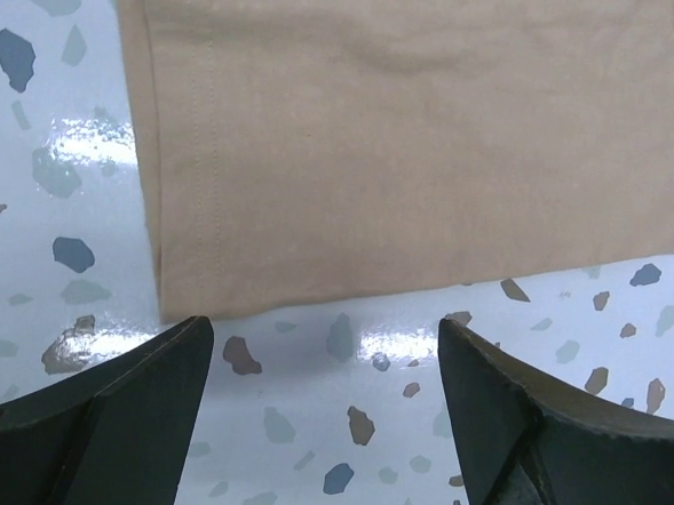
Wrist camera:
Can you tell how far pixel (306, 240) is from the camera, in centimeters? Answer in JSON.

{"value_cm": 18.9}

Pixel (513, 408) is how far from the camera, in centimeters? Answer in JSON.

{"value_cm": 8.4}

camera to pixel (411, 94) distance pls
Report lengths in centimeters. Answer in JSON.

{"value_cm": 19.4}

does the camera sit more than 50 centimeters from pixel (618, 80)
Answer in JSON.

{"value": false}

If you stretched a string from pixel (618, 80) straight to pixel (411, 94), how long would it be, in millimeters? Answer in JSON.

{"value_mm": 108}

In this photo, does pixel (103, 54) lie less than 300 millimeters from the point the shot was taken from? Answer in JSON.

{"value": true}

